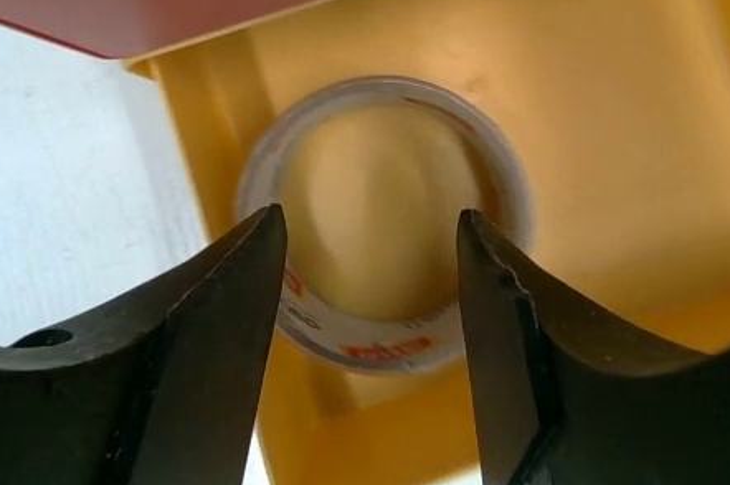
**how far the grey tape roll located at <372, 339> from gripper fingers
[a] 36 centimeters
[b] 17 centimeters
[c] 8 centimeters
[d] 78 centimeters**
[c]

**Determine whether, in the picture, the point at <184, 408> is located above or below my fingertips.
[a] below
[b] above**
[a]

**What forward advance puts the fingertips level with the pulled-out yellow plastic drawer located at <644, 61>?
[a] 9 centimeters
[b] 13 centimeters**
[a]

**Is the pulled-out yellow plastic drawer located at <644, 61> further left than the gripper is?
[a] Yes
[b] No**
[b]

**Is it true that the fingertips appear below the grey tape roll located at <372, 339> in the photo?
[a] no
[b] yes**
[a]

